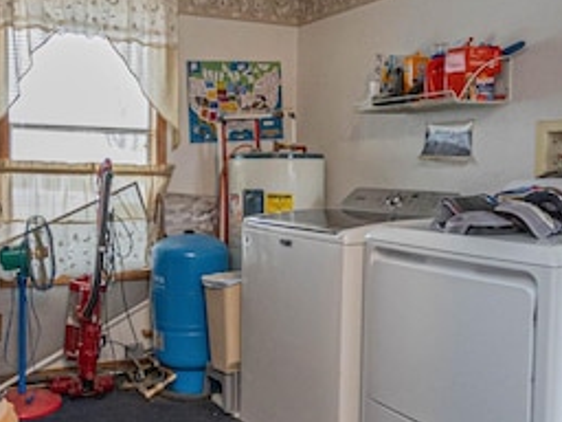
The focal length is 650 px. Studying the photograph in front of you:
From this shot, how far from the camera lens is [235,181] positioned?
12.2ft

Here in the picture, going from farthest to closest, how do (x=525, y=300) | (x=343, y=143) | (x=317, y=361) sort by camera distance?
(x=343, y=143), (x=317, y=361), (x=525, y=300)

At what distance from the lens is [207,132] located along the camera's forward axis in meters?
3.99

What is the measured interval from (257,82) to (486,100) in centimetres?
161

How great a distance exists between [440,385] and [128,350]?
2161 millimetres

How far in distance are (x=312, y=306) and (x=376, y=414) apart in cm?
46

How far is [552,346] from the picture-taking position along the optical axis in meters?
1.84

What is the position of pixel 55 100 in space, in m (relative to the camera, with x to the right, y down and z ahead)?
(-1.27, -0.62, 3.52)

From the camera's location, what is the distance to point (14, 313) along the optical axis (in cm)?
339

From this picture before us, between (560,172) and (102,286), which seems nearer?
(560,172)

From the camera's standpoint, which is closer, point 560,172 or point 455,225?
point 455,225

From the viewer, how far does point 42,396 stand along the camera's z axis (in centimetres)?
319

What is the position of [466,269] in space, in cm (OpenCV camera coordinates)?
(55, 18, 208)

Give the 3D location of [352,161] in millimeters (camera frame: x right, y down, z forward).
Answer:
(395, -288, 3875)

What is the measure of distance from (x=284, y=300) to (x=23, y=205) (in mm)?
1620

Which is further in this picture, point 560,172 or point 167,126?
point 167,126

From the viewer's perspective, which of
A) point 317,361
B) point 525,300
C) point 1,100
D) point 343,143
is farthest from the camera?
point 343,143

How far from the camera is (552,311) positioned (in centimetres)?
184

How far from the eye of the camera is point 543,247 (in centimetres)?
186

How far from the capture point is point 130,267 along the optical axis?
376 cm

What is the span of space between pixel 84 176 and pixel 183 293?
898 mm

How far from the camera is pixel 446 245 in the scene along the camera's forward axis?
6.92 ft

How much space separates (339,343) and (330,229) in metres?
0.43
